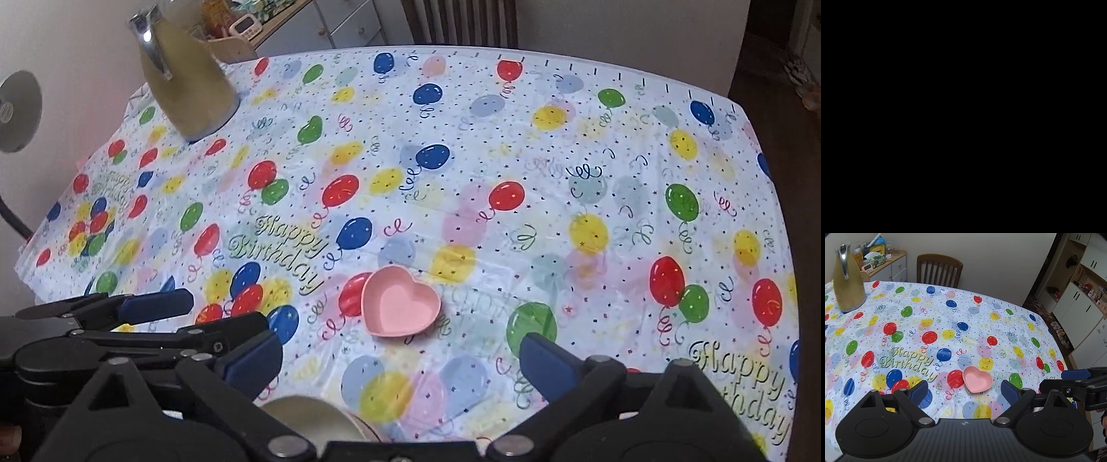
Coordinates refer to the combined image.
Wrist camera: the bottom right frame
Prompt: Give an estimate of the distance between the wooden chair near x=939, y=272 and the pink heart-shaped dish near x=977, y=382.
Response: 1096 mm.

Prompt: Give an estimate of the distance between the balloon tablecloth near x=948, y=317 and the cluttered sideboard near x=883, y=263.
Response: 739 mm.

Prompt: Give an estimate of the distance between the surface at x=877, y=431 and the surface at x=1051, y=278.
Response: 3294 mm.

